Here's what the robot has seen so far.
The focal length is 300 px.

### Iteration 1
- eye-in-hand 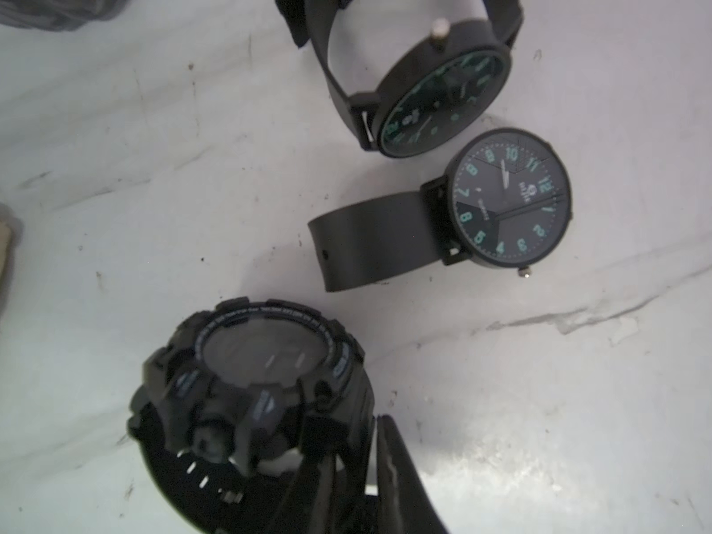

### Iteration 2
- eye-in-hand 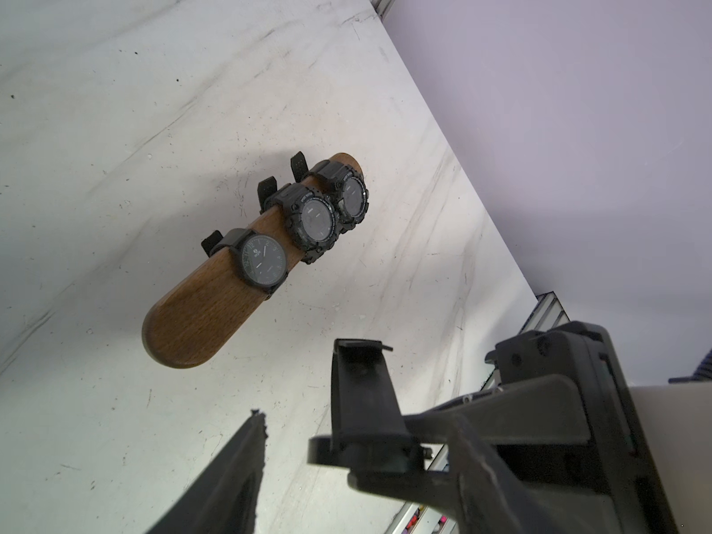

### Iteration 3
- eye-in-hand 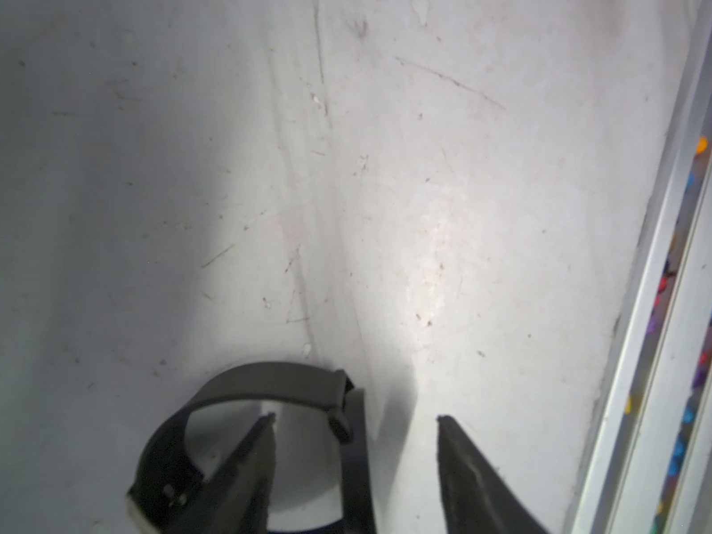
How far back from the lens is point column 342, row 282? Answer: Roughly 11 centimetres
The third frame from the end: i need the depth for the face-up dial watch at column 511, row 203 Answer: Roughly 9 centimetres
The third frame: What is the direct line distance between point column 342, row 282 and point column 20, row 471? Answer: Roughly 12 centimetres
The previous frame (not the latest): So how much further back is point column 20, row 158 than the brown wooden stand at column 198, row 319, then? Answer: Roughly 4 centimetres
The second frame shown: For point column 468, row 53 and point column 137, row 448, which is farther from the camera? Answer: Point column 468, row 53
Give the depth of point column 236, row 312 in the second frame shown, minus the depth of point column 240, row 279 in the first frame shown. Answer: 11 centimetres
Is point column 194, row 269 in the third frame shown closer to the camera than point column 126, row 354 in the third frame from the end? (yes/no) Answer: Yes
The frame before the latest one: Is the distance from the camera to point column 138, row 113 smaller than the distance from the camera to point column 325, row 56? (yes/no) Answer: Yes
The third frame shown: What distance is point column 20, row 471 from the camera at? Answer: Roughly 10 centimetres
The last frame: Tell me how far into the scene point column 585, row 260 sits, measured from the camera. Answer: Roughly 12 centimetres
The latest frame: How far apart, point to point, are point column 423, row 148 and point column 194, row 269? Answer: Roughly 9 centimetres
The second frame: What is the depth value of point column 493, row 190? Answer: Roughly 66 centimetres
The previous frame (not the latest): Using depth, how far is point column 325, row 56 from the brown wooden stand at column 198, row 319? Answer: Roughly 47 centimetres
